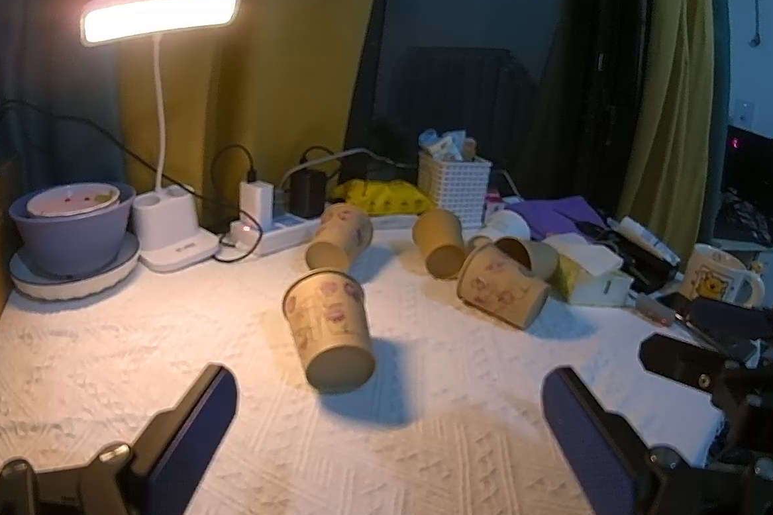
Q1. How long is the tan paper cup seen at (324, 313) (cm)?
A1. 10.0 cm

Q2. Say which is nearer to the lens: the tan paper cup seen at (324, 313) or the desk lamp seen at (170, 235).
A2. the tan paper cup

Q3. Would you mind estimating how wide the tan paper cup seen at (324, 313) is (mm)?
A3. 57 mm

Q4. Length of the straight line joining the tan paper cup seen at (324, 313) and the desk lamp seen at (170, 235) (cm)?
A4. 28.9 cm

